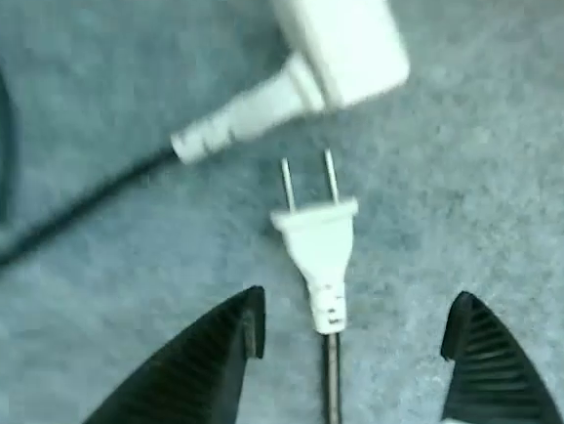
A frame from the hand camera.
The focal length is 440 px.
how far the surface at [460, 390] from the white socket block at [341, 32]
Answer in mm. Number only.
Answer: 83
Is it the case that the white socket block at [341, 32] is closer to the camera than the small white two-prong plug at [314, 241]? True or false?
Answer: true
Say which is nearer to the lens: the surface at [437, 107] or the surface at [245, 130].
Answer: surface at [245, 130]
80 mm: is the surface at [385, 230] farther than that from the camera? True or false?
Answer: true
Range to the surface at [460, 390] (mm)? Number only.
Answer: 85
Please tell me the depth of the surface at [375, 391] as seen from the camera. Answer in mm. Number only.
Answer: 143
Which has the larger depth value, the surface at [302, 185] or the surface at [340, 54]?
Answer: surface at [302, 185]
